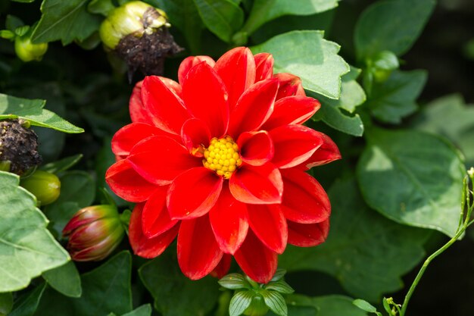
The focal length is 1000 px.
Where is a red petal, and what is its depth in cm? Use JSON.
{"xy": [161, 159], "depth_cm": 38.8}
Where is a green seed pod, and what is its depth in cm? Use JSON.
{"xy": [43, 186], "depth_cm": 41.5}
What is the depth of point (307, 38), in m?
0.427
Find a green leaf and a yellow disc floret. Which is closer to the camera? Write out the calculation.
Green leaf: at (360, 247), depth ≈ 49.0 cm
Yellow disc floret: at (222, 156), depth ≈ 39.4 cm
Compare the depths: 39.4 < 49.0
Answer: yellow disc floret
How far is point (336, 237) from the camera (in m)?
0.492
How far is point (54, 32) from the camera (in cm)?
42.3
